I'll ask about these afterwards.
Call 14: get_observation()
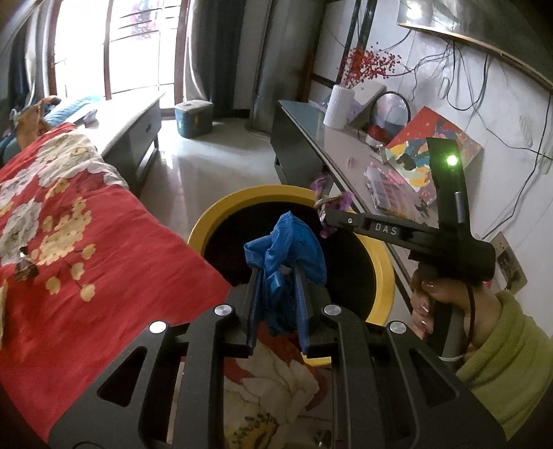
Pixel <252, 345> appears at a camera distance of 2.6 inches.
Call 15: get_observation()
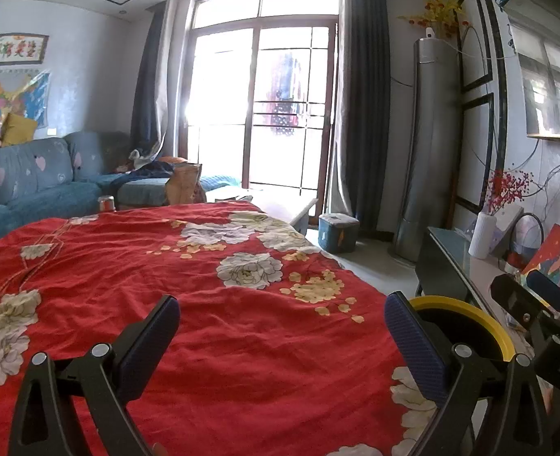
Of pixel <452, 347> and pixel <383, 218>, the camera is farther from pixel <383, 218>.
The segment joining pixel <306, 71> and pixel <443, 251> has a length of 82.0 inches.
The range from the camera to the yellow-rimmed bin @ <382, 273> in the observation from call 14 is 10.2 inches.
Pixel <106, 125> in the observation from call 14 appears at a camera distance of 26.3 inches.
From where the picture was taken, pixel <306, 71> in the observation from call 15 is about 84.3 inches away.
